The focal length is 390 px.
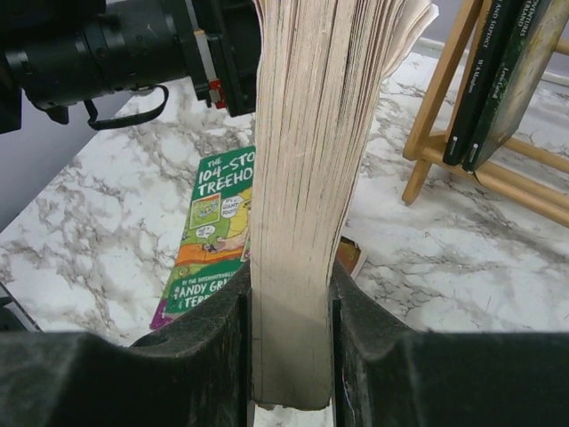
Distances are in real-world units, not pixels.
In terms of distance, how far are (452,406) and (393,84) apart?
25.73 inches

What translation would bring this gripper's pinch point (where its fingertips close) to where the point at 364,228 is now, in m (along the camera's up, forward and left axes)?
(-0.001, 0.369, -0.106)

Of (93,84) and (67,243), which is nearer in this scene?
(93,84)

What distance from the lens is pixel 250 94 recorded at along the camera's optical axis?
0.257m

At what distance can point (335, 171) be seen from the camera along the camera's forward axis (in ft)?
0.353

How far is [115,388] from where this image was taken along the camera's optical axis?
0.041 meters

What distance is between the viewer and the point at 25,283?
0.658 meters

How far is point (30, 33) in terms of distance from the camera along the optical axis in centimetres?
24.7

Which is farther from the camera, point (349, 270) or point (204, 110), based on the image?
point (204, 110)

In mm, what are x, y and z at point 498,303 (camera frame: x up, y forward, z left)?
(-104, 424, -246)

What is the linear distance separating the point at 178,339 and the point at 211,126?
661 millimetres

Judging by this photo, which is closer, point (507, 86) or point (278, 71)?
point (278, 71)

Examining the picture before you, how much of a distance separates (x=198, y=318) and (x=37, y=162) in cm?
82.6

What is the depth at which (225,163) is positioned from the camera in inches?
18.38

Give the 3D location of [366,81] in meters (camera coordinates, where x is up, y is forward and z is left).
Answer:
(0.035, 0.101, -0.022)

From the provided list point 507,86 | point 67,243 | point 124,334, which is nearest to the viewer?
point 507,86

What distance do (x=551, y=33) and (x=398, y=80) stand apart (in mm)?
273

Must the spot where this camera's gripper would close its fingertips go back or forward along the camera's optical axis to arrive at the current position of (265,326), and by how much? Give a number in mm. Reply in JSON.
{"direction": "back", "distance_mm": 37}

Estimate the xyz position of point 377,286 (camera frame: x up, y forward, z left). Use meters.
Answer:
(-0.091, 0.477, -0.117)

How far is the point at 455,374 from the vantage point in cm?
3.1

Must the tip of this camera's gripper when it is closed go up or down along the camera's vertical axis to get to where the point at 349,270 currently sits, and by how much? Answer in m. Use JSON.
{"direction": "down", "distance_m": 0.050}

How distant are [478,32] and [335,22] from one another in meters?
0.343

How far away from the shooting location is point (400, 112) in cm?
58.9

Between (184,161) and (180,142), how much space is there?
4.6 centimetres

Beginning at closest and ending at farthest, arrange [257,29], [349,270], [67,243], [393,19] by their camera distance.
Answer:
[393,19]
[257,29]
[349,270]
[67,243]

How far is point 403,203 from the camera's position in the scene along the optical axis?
1.701ft

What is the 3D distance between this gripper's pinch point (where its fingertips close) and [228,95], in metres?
0.142
